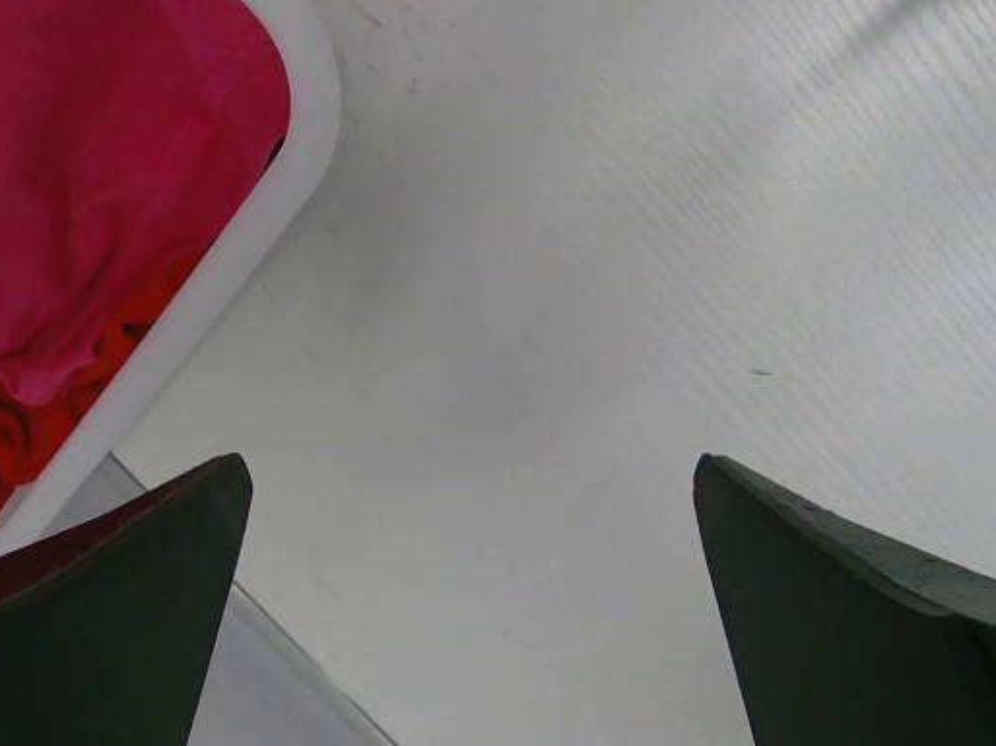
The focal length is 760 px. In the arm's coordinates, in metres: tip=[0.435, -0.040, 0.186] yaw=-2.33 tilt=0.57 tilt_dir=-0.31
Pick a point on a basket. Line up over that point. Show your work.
Basket: at (305, 121)
Spot straight below the gripper: (589, 276)
Offset right in the image: about -0.064 m
Offset up in the image: about 0.062 m
Image right, in the arm's axes = (cos(yaw), sin(yaw)) = (cos(-2.33), sin(-2.33)) = (-0.688, -0.725)
Image up, in the arm's axes = (-sin(yaw), cos(yaw)) = (0.725, -0.688)
Move = offset right * image right + offset up * image up = -0.064 * (-0.688, -0.725) + 0.062 * (0.725, -0.688) = (0.089, 0.004) m
New position = tip + move = (0.435, -0.040) + (0.089, 0.004) = (0.524, -0.036) m
Length of the move = sqrt(0.089^2 + 0.004^2) = 0.089 m
Lined up before the move (within 0.02 m)? 0.089 >= 0.02, so no
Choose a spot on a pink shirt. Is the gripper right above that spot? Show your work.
Pink shirt: at (26, 140)
Spot straight below the gripper: (589, 276)
Offset right in the image: about -0.148 m
Offset up in the image: about 0.057 m
Image right, in the arm's axes = (cos(yaw), sin(yaw)) = (cos(-2.33), sin(-2.33)) = (-0.688, -0.725)
Image up, in the arm's axes = (-sin(yaw), cos(yaw)) = (0.725, -0.688)
Move = offset right * image right + offset up * image up = -0.148 * (-0.688, -0.725) + 0.057 * (0.725, -0.688) = (0.143, 0.068) m
New position = tip + move = (0.435, -0.040) + (0.143, 0.068) = (0.578, 0.028) m
Length of the move = sqrt(0.143^2 + 0.068^2) = 0.158 m
Lined up (within 0.02 m)? 0.158 >= 0.02, so no
